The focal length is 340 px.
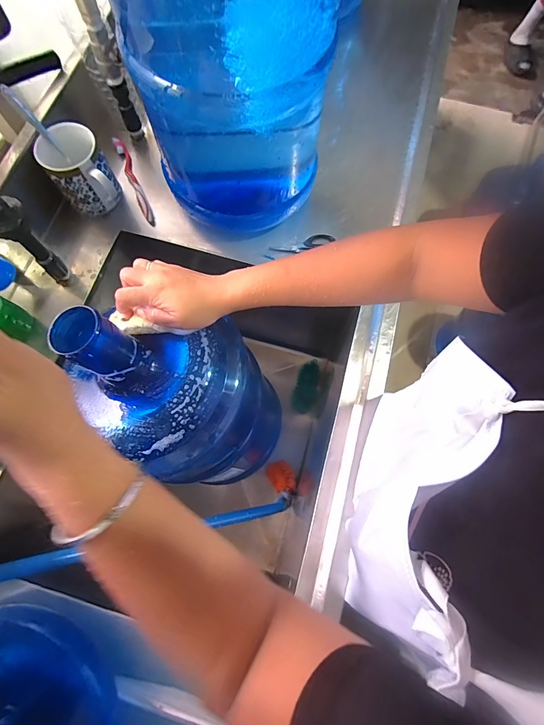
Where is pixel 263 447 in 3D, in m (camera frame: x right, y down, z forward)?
(-0.018, 0.179, 0.726)

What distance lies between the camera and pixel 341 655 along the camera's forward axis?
0.213 meters

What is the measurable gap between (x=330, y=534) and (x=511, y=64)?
279.2 centimetres

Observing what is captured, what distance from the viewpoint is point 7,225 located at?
421 mm

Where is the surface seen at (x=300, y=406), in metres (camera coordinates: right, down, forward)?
(0.071, 0.111, 0.864)

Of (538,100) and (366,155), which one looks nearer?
(366,155)

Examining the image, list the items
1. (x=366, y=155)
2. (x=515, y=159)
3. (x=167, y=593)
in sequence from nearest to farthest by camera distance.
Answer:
1. (x=167, y=593)
2. (x=366, y=155)
3. (x=515, y=159)

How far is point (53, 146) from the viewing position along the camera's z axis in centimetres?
53.1

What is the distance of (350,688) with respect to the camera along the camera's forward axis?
7.85 inches

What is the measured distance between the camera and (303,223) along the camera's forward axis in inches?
25.56

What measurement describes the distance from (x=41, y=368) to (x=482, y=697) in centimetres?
25.9

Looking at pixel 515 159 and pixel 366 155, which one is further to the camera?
pixel 515 159

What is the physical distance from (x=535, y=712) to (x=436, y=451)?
13.7cm

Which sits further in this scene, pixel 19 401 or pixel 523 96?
pixel 523 96

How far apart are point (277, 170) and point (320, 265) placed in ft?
0.948

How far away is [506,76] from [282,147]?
2326 mm

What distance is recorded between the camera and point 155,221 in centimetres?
60.0

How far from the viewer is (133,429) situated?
1.261 ft

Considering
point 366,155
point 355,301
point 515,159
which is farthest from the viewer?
point 515,159

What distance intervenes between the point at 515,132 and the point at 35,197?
2193 millimetres

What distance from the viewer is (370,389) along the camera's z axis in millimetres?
515

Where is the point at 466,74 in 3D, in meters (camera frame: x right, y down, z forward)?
(1.126, -1.669, 1.991)

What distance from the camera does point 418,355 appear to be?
4.639ft
